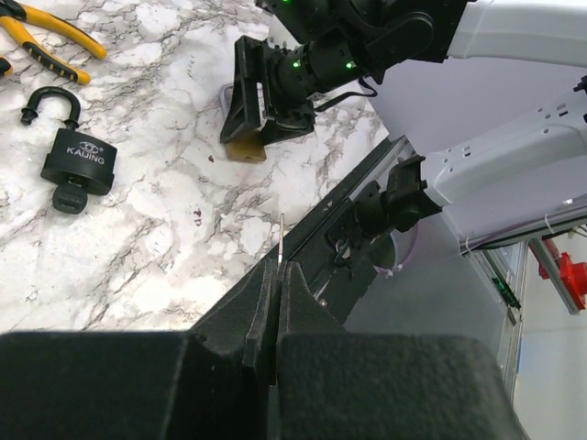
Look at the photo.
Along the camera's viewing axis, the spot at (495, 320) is 33.1 inches out.
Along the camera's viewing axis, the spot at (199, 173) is 17.3 inches out.
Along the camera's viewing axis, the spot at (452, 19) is 11.7 inches out.
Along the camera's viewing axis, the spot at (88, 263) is 13.0 inches out.
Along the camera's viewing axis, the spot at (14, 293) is 11.4 inches out.
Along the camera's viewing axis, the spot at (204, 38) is 20.2 inches out.
